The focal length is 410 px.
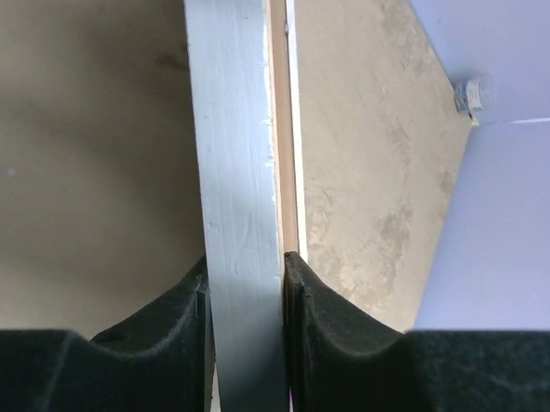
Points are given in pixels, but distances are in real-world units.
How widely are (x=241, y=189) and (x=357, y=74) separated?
1.515ft

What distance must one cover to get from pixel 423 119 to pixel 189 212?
1.499ft

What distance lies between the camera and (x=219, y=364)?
11.0cm

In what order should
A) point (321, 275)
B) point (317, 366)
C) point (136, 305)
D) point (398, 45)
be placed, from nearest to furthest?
point (317, 366) < point (136, 305) < point (321, 275) < point (398, 45)

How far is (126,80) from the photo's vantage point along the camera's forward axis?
1.014 feet

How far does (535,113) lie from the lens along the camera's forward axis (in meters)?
0.759

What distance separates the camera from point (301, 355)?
92 mm

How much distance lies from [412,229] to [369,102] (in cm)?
22.6

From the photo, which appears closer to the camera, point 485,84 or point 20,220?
point 20,220

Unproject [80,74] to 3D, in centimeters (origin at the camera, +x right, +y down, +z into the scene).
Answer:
(-14.0, -9.4, 28.6)

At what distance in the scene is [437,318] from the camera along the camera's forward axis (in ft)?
2.273

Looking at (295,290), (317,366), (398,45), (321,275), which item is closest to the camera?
(317,366)

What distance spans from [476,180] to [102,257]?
0.702m

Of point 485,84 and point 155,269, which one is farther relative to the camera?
point 485,84

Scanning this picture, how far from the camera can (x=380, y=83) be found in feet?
1.837

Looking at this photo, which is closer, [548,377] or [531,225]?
[548,377]

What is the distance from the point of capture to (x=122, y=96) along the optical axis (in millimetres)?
308

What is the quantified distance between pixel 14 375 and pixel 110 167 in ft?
0.974

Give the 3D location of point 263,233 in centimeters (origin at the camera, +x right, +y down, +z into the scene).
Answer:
(-0.3, 0.7, 10.8)

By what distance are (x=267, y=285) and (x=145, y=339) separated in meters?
0.045

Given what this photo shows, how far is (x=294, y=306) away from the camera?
0.105 meters

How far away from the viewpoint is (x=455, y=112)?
74.0 cm

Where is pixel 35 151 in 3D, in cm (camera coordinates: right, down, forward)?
(-16.3, -3.7, 26.8)
